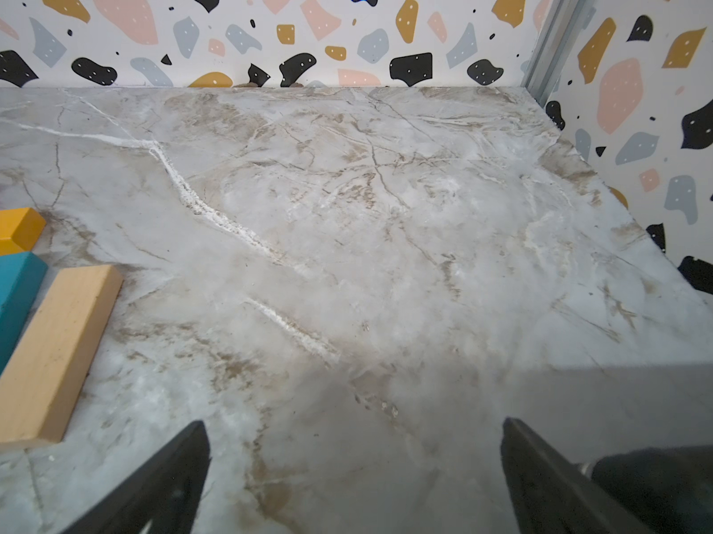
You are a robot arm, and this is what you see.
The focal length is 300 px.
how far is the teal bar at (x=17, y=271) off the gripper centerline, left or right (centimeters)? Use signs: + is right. -20.0
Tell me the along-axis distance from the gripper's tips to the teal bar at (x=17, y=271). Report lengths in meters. 0.091
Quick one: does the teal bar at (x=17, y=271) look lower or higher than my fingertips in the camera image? higher
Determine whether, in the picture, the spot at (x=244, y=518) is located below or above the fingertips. below
